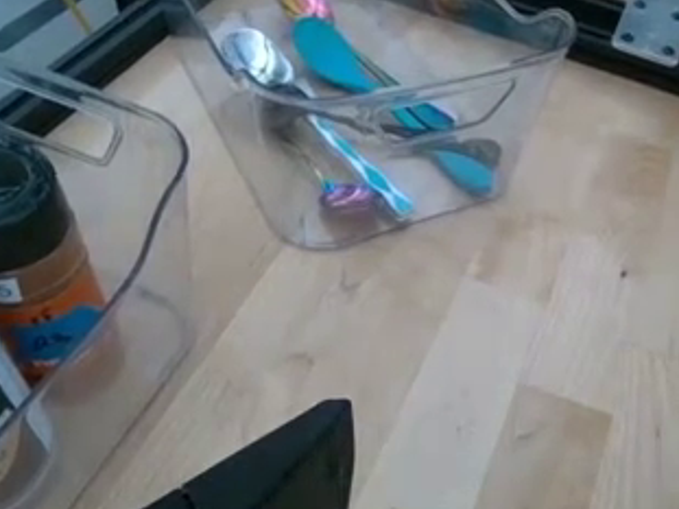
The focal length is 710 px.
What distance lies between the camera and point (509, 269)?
0.378 metres

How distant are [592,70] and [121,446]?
1.296ft

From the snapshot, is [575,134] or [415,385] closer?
[415,385]

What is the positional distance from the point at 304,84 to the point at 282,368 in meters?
0.216

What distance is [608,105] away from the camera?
0.472 m

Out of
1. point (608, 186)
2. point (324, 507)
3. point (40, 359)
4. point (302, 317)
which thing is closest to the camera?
point (324, 507)

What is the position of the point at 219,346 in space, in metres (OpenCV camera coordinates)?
(-0.055, 0.044, 0.346)

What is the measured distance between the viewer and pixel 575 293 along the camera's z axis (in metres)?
0.366

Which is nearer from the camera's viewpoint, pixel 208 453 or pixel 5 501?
pixel 5 501

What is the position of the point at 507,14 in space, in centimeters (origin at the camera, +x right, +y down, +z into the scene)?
(11.8, -16.7, 48.7)

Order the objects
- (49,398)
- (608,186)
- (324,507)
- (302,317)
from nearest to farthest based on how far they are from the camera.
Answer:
(324,507) → (49,398) → (302,317) → (608,186)

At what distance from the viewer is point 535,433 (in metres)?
0.313

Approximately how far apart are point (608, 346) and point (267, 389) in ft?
0.559

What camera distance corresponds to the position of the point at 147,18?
492 mm

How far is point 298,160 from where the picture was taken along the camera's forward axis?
0.352 meters

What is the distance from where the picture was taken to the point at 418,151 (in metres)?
0.360

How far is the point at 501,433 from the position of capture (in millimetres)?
313

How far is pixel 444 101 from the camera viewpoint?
33.8cm

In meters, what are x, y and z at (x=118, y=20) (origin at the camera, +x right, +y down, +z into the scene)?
(-0.136, -0.147, 0.486)

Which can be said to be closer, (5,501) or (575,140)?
(5,501)

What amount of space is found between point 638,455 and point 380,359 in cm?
12.9

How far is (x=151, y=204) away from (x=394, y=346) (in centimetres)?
12.7

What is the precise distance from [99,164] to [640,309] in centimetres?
27.3
